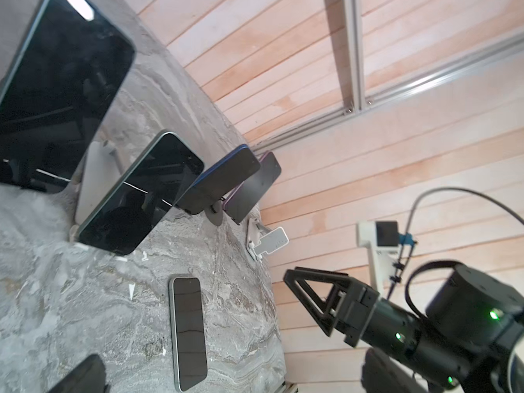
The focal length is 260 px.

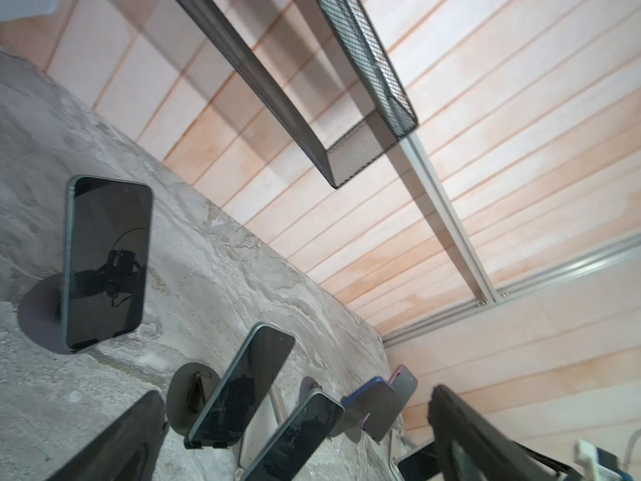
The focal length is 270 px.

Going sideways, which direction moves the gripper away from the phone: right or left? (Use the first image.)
right
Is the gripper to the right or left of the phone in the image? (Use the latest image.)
right
